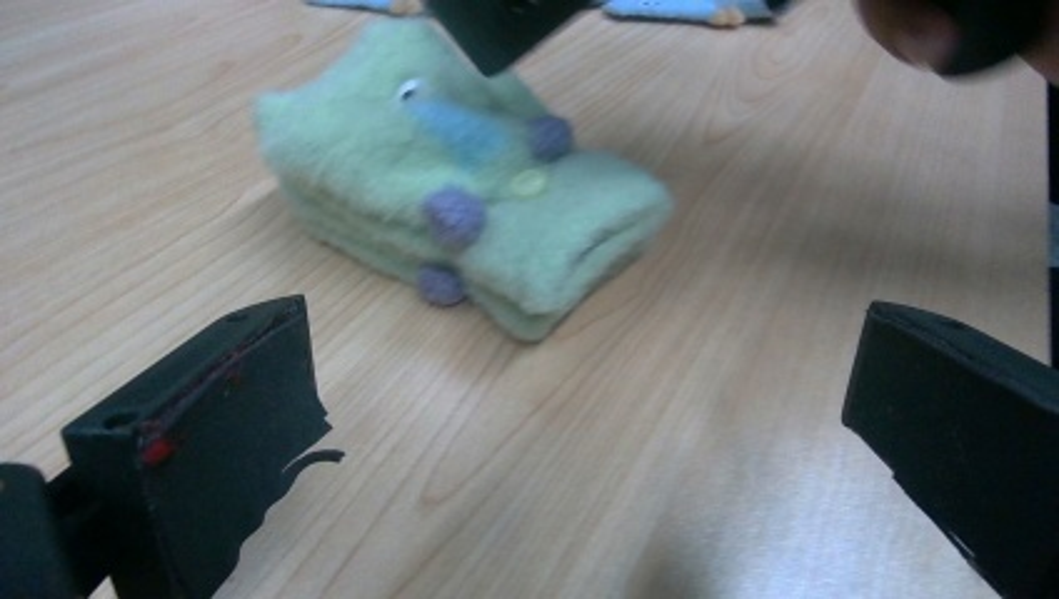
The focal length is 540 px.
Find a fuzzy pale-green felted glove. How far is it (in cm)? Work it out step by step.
Location: (438, 180)
Edges: (315, 82), (592, 287)
Apparent span = √((592 - 315)² + (287 - 82)²) = 345 px
Real span ≈ 10.2 cm
Depth = focal length · real span / apparent span = 540 · 10.2 / 345 = 16.0 cm
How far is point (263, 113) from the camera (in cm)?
15.7
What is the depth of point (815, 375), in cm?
15.6
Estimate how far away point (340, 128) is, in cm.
15.2
